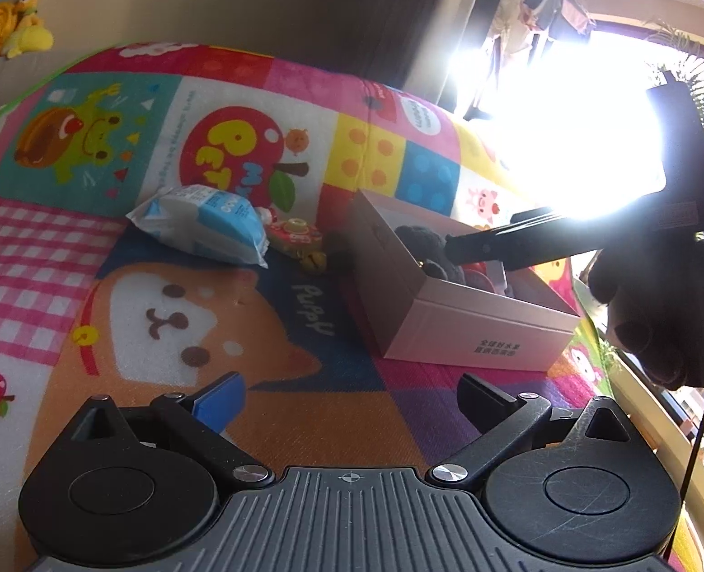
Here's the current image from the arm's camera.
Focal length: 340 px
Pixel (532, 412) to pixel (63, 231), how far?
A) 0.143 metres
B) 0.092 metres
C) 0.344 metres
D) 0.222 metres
C
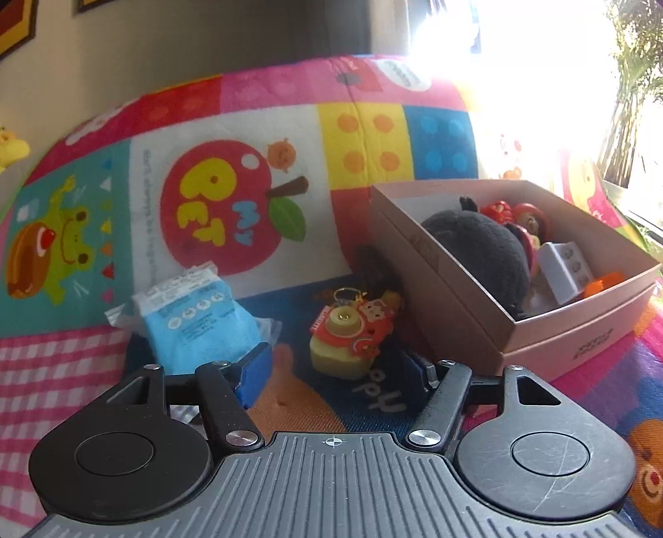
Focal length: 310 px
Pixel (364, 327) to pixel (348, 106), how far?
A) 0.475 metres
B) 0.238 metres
B
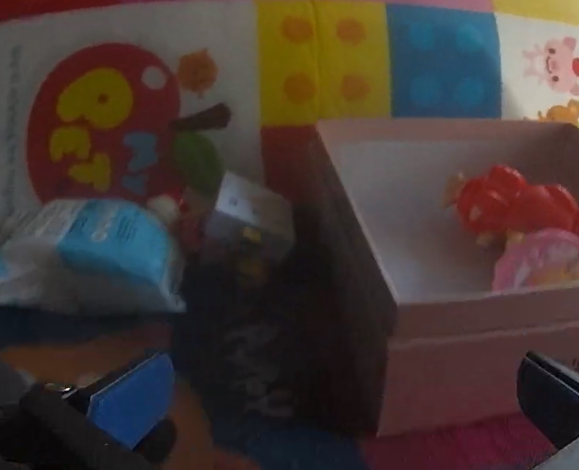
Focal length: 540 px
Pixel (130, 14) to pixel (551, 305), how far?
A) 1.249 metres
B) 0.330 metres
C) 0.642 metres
B
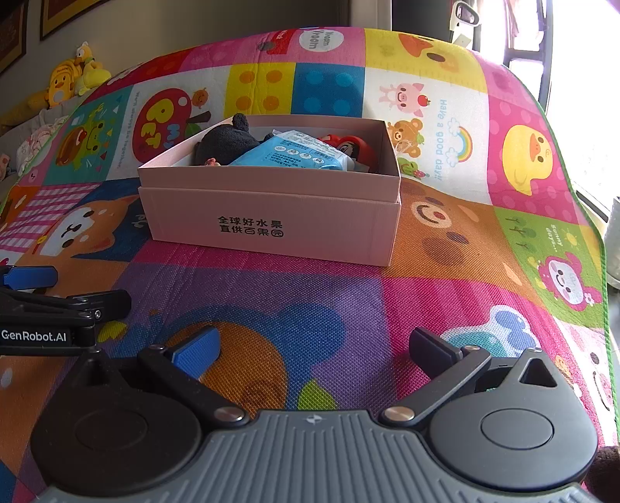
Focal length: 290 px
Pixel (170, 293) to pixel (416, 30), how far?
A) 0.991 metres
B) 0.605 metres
A
